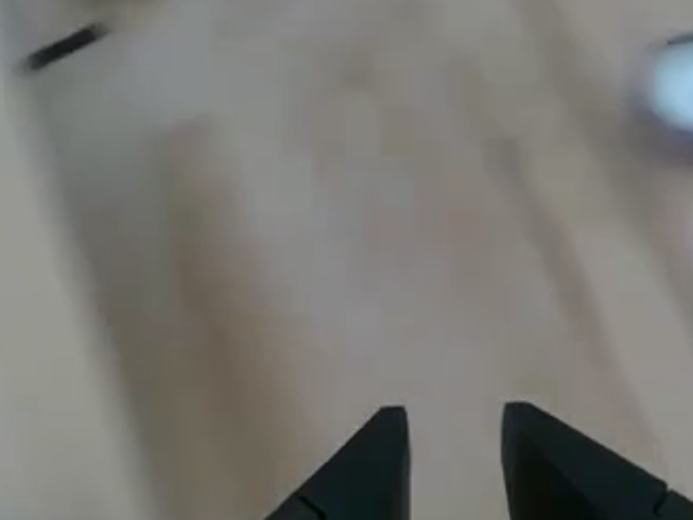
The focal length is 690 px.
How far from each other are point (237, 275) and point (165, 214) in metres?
0.06

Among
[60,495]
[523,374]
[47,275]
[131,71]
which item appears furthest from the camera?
[131,71]

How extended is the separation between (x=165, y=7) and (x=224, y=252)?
0.17 m

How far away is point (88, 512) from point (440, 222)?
229 mm

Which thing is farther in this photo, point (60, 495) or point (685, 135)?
point (685, 135)

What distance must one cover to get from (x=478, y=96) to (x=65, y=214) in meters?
0.24

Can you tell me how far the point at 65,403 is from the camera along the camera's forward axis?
20.7cm

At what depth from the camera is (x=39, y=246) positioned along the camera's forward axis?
0.23m

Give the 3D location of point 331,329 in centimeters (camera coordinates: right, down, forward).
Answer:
(-0.7, 3.6, 35.4)

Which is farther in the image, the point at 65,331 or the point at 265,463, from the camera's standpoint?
the point at 265,463

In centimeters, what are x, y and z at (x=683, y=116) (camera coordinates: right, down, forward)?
(16.2, -6.9, 32.8)

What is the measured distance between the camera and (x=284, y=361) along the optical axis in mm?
352

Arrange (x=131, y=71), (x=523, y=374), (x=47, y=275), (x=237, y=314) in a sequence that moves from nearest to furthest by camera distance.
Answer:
(x=47, y=275)
(x=523, y=374)
(x=237, y=314)
(x=131, y=71)

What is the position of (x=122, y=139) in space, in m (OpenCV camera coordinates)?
(-0.131, -0.070, 0.419)

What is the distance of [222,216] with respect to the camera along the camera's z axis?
1.275 ft

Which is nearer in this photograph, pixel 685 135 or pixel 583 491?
pixel 583 491

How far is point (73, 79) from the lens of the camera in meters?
0.44

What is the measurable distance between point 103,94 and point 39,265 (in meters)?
0.23

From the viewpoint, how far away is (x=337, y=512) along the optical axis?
6.8cm

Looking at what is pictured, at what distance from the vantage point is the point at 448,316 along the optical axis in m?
0.34

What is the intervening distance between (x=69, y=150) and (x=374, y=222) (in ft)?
0.63

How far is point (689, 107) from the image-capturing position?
32.9cm

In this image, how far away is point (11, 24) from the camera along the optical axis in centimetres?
46.5
